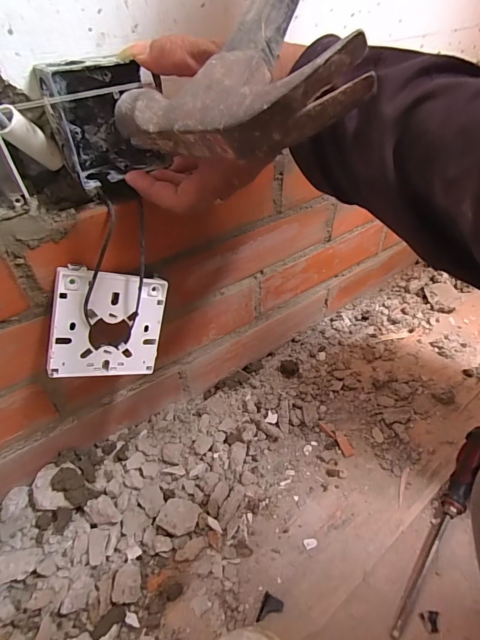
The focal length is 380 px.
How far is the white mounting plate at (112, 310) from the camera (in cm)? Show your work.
Endpoints: (51, 319), (162, 319)
Actual size ~ 9.3 cm
Apparent size = 162 - 51 = 111 px
Distance = focal length * actual size / apparent size = 380 * 9.3 / 111 = 31.8 cm
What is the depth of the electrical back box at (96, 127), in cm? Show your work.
Endpoints: (44, 64), (93, 196)
Actual size ~ 10.2 cm
Apparent size = sqrt((93 - 44)**2 + (196 - 64)**2) = 141 px
Distance = focal length * actual size / apparent size = 380 * 10.2 / 141 = 27.5 cm
